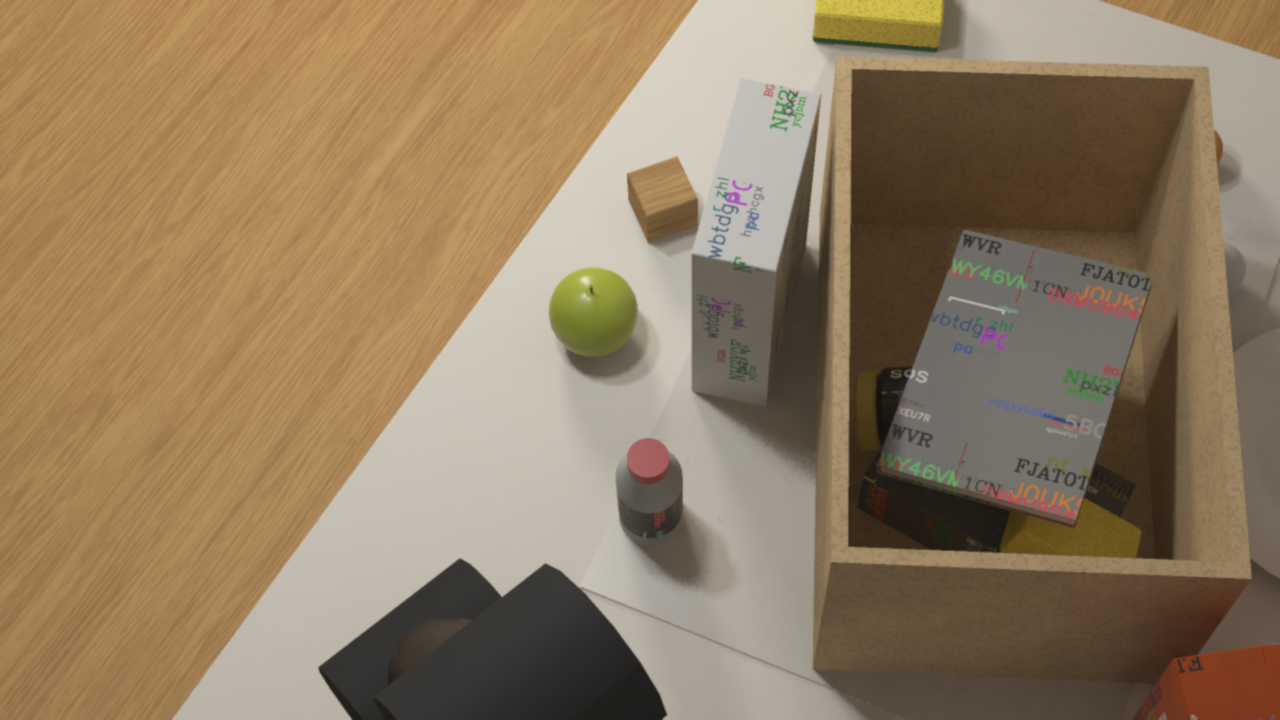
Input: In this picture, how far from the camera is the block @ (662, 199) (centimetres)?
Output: The block @ (662, 199) lies at roughly 161 centimeters from the camera.
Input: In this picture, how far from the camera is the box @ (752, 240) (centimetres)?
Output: The box @ (752, 240) lies at roughly 139 centimeters from the camera.
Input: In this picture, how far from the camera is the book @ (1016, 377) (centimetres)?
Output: The book @ (1016, 377) lies at roughly 141 centimeters from the camera.
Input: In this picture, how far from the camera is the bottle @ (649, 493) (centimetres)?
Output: The bottle @ (649, 493) lies at roughly 145 centimeters from the camera.
